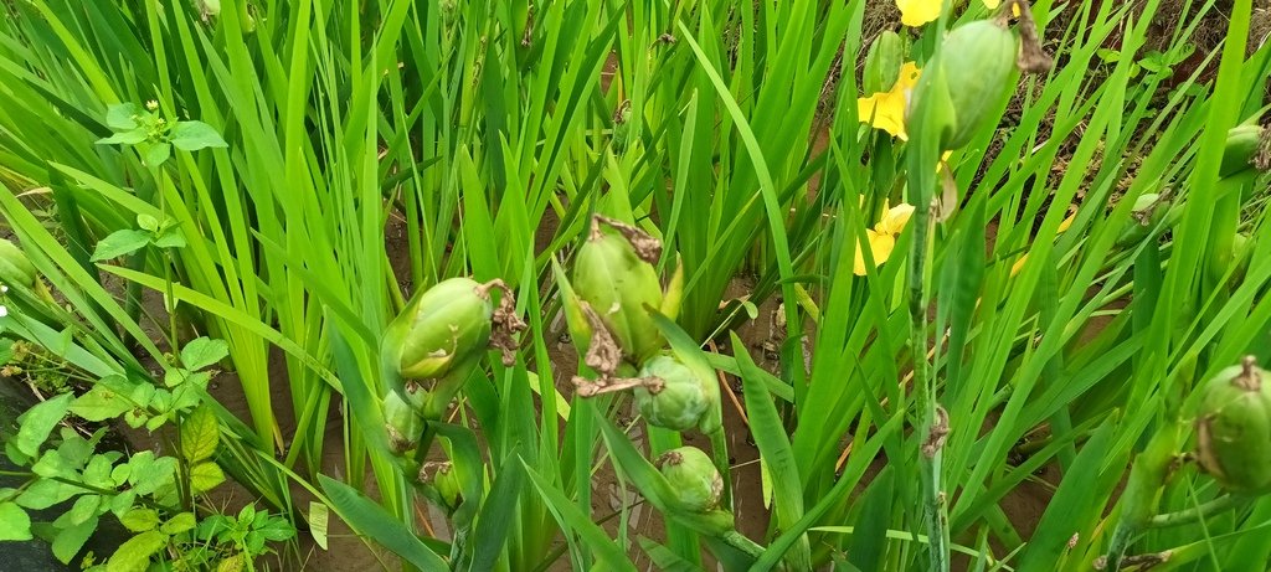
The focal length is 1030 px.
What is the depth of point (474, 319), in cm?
31.6
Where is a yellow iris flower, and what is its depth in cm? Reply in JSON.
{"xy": [890, 103], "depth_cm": 50.4}
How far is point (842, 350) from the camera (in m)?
0.500
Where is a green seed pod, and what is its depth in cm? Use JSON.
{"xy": [619, 292], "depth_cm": 29.3}
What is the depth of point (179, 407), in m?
0.530
